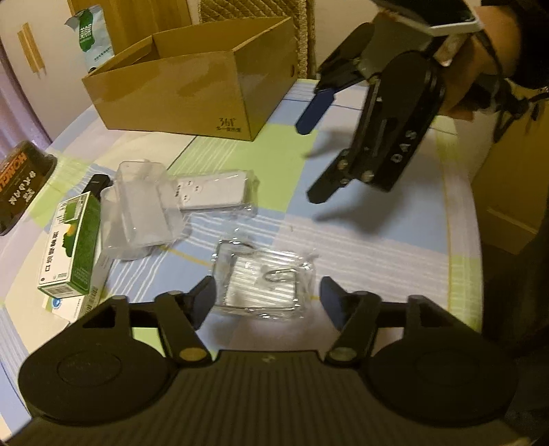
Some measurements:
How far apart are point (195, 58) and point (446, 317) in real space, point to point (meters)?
0.312

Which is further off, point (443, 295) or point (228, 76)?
point (228, 76)

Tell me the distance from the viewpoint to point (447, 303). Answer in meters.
0.173

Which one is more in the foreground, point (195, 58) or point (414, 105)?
point (414, 105)

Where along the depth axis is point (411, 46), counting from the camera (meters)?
0.109

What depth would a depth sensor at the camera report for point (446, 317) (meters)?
0.068

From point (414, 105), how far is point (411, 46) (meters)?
0.045

